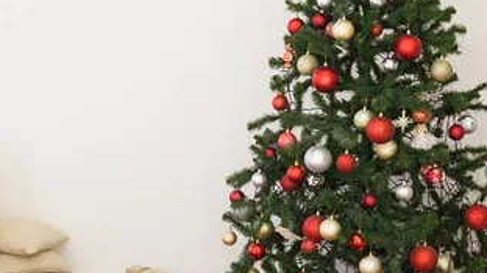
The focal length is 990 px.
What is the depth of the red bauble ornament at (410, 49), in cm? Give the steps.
Edge pixels: (394, 47), (422, 47)
True size ≈ 9.5 cm
Apparent size = 422 - 394 = 28 px
Depth = focal length × true size / apparent size = 990 × 9.5 / 28 = 335.9 cm
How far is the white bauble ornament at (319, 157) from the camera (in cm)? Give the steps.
Edge pixels: (303, 159), (333, 159)
True size ≈ 10.1 cm
Apparent size = 333 - 303 = 30 px
Depth = focal length × true size / apparent size = 990 × 10.1 / 30 = 333.3 cm
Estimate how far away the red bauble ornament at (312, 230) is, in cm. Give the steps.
Edge pixels: (316, 214), (316, 242)
True size ≈ 9.6 cm
Apparent size = 242 - 214 = 28 px
Depth = focal length × true size / apparent size = 990 × 9.6 / 28 = 339.4 cm
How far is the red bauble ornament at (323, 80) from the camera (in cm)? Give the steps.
Edge pixels: (310, 79), (339, 79)
True size ≈ 10.0 cm
Apparent size = 339 - 310 = 29 px
Depth = focal length × true size / apparent size = 990 × 10.0 / 29 = 341.4 cm
